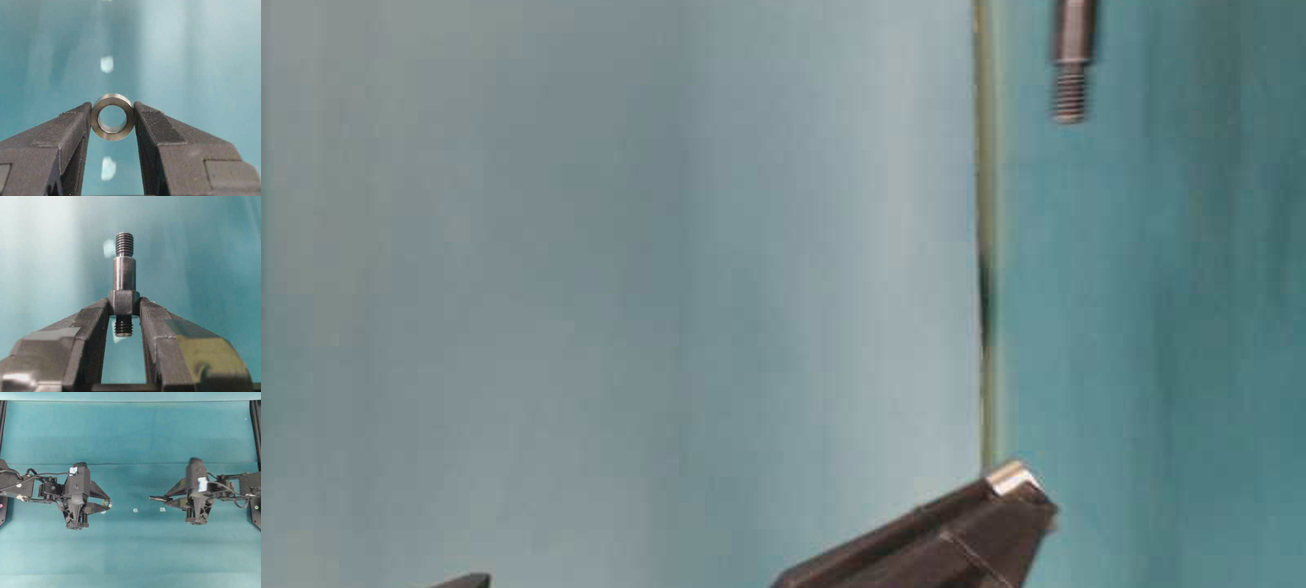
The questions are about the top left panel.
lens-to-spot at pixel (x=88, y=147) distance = 21.0 centimetres.
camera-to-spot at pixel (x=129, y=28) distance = 24.4 centimetres.
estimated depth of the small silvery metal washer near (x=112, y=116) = 21.9 centimetres.
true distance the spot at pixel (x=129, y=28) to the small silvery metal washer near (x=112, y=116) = 7.8 centimetres.
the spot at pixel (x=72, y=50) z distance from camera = 23.3 centimetres.
